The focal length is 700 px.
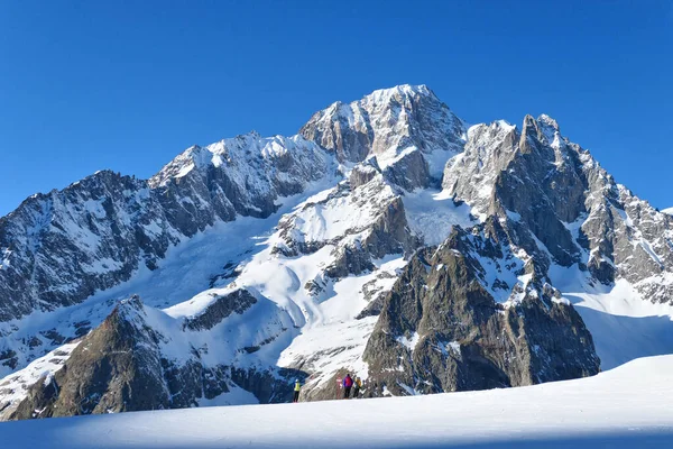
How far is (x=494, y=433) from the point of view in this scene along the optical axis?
71.1 feet

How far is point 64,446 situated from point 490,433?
1306 centimetres

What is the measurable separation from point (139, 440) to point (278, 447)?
5190 mm

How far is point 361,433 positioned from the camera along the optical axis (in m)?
22.5

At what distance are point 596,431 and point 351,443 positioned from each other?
24.6 ft

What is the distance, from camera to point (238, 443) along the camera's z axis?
21.5 metres

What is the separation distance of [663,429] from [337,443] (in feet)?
33.1

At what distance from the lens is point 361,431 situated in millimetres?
22969

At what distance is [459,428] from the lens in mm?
22969

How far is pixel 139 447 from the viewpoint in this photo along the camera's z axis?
846 inches

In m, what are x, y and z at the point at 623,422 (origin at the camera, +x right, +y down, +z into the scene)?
(9.40, 6.49, 23.12)

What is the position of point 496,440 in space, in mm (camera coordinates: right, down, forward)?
(4648, 6279, 20500)

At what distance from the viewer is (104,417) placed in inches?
1154

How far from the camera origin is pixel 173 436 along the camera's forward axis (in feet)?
77.3

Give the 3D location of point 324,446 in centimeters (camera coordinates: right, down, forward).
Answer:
(-34, 643, 2047)

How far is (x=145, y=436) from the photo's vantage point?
23750 mm

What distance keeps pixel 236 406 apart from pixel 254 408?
2.01 meters

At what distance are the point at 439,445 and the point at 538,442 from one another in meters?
2.78
